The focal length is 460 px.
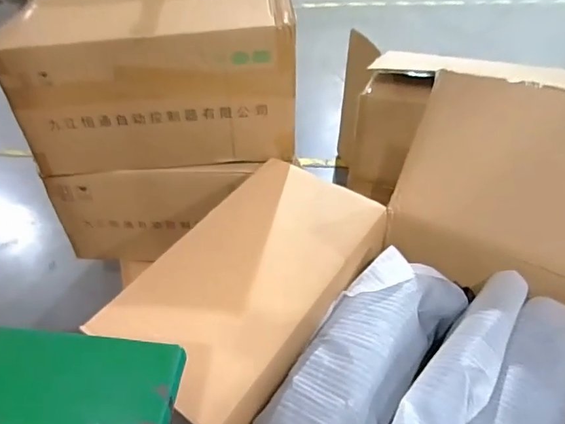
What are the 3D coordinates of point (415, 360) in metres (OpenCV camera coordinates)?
(0.216, 0.245, 0.786)

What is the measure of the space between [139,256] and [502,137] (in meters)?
0.807

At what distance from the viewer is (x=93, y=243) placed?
3.569ft

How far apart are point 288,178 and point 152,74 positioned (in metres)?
0.314

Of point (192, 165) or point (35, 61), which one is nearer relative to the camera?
point (35, 61)

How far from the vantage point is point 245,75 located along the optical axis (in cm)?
82.5

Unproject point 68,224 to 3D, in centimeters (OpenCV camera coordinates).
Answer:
(-51.0, 2.8, 105.3)

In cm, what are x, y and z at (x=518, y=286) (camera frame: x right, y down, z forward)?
(37.3, 11.9, 78.3)

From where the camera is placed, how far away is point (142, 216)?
1.035m

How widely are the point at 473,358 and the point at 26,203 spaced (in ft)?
6.536

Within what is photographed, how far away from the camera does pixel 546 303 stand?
0.760 m

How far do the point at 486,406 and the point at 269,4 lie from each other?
0.731 metres

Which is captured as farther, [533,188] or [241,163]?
[241,163]

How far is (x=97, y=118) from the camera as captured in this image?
85.4cm

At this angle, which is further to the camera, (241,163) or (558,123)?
(241,163)

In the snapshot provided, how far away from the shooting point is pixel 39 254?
1.481 meters

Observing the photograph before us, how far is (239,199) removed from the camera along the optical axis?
887 millimetres

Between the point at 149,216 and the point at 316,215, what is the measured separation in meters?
0.412

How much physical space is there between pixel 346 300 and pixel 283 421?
22.7 centimetres

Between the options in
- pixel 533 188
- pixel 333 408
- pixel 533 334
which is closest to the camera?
pixel 333 408

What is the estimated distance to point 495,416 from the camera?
0.637m

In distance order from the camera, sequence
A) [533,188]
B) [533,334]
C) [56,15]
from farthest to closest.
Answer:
[56,15] > [533,188] > [533,334]

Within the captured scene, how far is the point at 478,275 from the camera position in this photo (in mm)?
864
